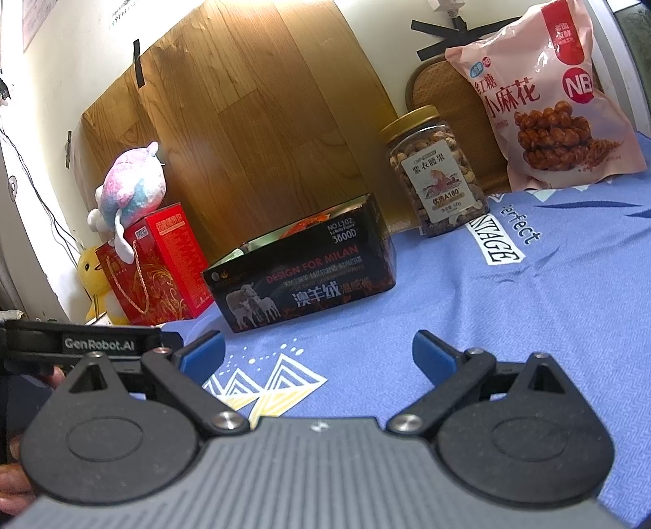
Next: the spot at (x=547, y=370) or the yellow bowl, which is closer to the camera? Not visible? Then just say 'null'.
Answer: null
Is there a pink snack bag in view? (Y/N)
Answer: Y.
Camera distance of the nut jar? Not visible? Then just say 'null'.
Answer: Looks like 33.1 cm.
